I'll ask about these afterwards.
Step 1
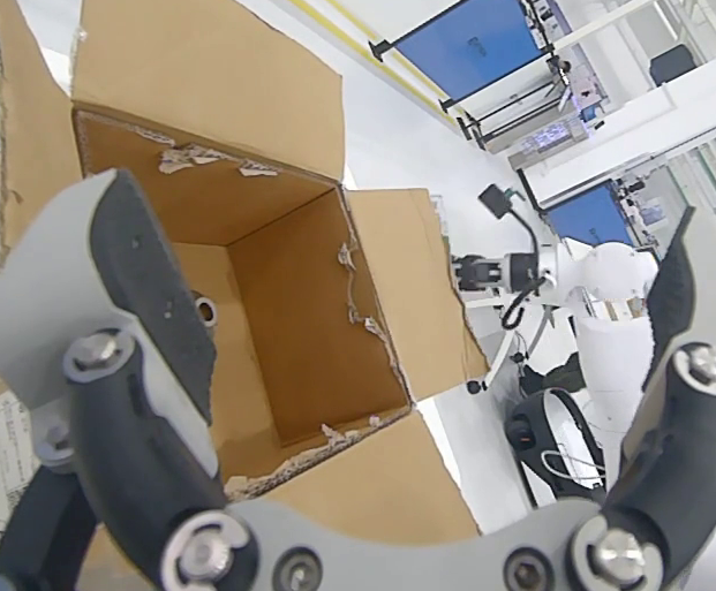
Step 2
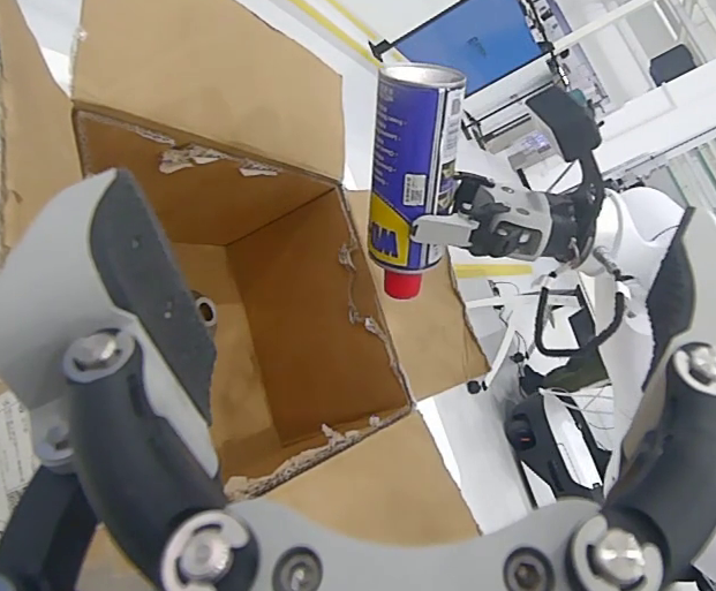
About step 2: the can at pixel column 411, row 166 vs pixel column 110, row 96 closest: Pixel column 110, row 96.
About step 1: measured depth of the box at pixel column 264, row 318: 0.61 m.
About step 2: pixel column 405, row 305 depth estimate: 0.58 m.
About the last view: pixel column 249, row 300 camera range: 0.62 m.
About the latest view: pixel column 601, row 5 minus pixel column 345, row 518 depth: 5.58 m.
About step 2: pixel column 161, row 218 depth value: 0.49 m.
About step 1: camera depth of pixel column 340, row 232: 0.56 m.
